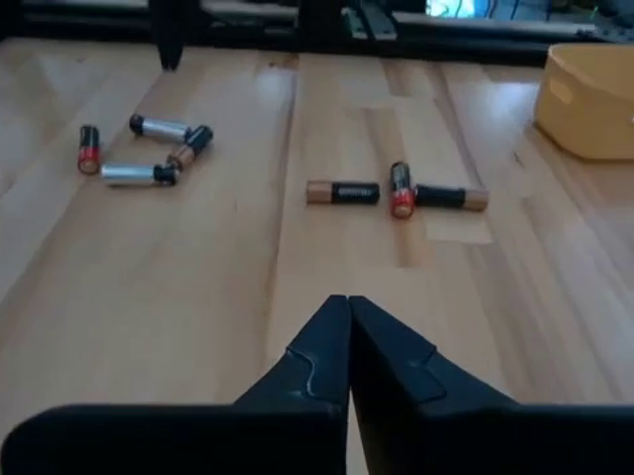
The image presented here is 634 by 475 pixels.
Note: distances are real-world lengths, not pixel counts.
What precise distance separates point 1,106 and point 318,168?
286 mm

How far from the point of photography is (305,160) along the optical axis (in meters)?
0.329

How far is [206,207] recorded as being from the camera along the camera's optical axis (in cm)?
27.9

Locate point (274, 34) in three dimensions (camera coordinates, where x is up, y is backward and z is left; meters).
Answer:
(0.231, -0.486, 0.049)

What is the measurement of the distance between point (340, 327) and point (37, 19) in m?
0.580

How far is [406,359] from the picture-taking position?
7.0cm

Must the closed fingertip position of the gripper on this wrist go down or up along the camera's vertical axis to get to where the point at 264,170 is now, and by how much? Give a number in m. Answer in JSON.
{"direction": "up", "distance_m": 0.068}

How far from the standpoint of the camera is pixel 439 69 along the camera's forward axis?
48.3cm

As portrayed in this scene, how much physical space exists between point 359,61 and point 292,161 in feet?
0.734

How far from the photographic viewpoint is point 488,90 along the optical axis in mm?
450

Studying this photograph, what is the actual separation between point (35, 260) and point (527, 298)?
0.276 metres

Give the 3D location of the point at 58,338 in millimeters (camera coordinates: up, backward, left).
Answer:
(-48, -200, 124)

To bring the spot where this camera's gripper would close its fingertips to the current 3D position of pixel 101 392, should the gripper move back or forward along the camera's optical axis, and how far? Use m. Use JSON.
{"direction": "forward", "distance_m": 0.073}

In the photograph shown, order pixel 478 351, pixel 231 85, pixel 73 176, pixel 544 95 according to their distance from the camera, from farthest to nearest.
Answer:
pixel 231 85
pixel 544 95
pixel 73 176
pixel 478 351

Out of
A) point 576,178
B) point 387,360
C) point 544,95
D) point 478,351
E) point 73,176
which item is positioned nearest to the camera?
point 387,360

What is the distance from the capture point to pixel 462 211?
29.4 centimetres

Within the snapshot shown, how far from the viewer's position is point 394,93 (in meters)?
0.428

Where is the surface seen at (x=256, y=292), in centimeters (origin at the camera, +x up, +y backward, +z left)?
(-3.0, -23.0, 3.3)

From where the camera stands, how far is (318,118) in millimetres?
381

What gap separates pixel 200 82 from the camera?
0.419 meters

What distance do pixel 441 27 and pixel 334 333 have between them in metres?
0.555

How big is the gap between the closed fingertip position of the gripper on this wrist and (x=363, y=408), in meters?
0.030

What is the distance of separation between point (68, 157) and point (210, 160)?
0.105 m

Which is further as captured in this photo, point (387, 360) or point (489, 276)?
point (489, 276)

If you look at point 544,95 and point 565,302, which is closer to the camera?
point 565,302

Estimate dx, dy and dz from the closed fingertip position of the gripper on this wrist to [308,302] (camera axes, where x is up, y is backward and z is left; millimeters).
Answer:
(-15, -118, 11)

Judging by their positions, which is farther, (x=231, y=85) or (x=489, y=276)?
(x=231, y=85)
